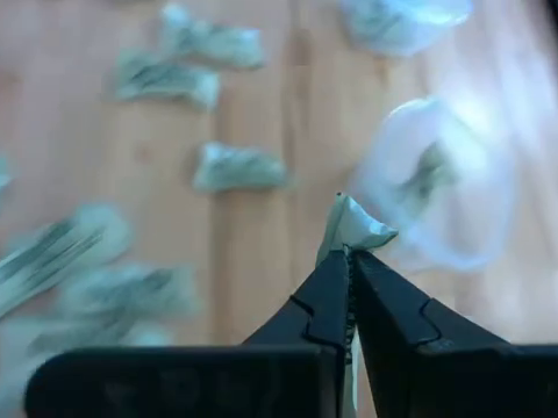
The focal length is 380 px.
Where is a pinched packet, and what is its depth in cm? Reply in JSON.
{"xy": [85, 239], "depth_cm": 16.0}
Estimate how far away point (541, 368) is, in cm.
3.5
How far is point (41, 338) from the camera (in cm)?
14.5
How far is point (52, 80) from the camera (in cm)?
18.2
